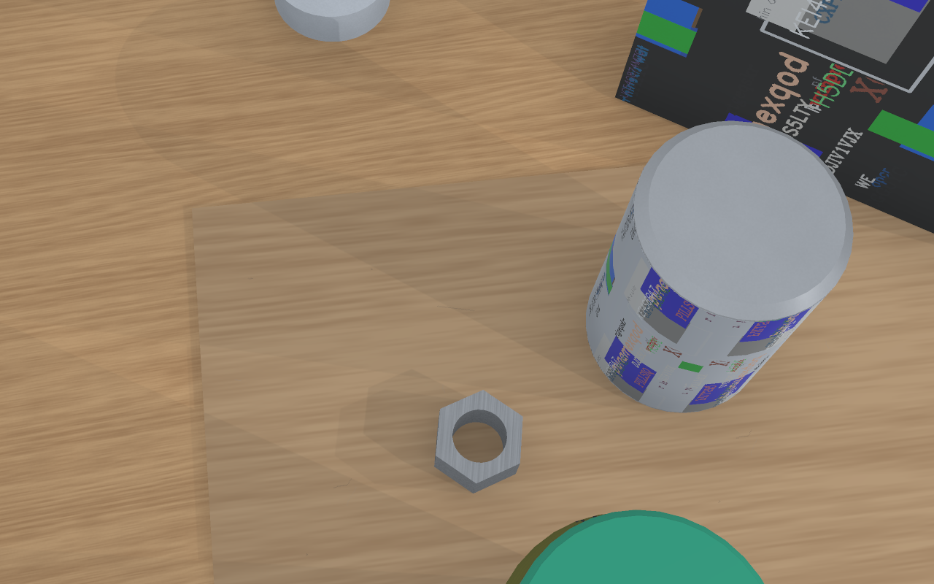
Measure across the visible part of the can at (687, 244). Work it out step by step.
Real span: about 7.2 cm
Edge pixels: (632, 194), (789, 336)
Span in pixels = sqrt((789 - 632)^2 + (336 - 194)^2) = 212 px
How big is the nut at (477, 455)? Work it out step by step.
Real span: about 3.9 cm
Edge pixels: (474, 492), (483, 390)
Span in pixels = sqrt((483 - 474)^2 + (492 - 390)^2) = 102 px
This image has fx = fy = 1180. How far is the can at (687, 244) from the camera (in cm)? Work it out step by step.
Distance from the camera = focal length * real span / span in pixels = 1180 * 7.2 / 212 = 40.1 cm
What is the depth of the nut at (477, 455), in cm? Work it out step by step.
Distance from the camera = focal length * real span / span in pixels = 1180 * 3.9 / 102 = 45.1 cm
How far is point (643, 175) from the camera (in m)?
0.397
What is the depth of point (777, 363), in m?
0.490
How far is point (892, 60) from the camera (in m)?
0.437
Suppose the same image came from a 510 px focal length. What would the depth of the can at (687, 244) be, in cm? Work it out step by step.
Distance from the camera = focal length * real span / span in pixels = 510 * 7.2 / 212 = 17.3 cm
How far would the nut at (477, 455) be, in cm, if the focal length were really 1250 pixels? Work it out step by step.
Distance from the camera = focal length * real span / span in pixels = 1250 * 3.9 / 102 = 47.8 cm
